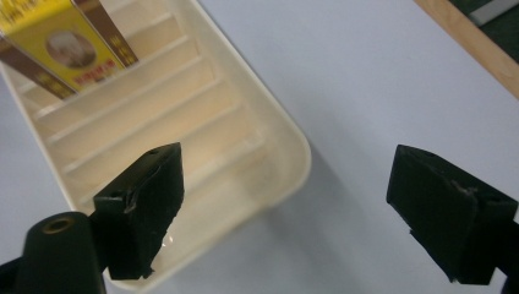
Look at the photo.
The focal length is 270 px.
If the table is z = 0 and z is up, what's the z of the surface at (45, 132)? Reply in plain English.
Its height is 4.8 cm.

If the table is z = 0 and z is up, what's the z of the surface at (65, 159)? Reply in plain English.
Its height is 4.7 cm.

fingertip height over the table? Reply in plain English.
The drop is 12.8 cm.

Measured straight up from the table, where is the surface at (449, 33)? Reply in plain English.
It's 0.0 cm up.

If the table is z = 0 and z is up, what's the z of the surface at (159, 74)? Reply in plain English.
Its height is 5.9 cm.

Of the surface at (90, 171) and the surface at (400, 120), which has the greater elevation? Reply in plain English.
It's the surface at (90, 171).

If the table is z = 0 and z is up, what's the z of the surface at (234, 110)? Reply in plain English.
Its height is 6.2 cm.

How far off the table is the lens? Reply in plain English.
The camera is at 23.7 cm.

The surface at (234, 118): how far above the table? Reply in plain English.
Its height is 5.8 cm.

